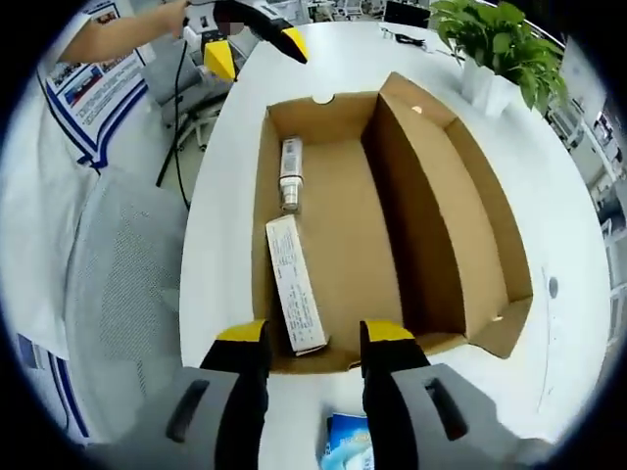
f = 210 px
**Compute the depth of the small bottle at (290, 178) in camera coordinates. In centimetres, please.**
24.9 centimetres, roughly.

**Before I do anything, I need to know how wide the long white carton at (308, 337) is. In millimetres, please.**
Around 27 millimetres across.

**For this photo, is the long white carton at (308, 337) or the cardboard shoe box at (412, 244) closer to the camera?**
Should be the long white carton.

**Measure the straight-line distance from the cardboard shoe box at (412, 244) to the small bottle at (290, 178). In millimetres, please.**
About 162 millimetres.

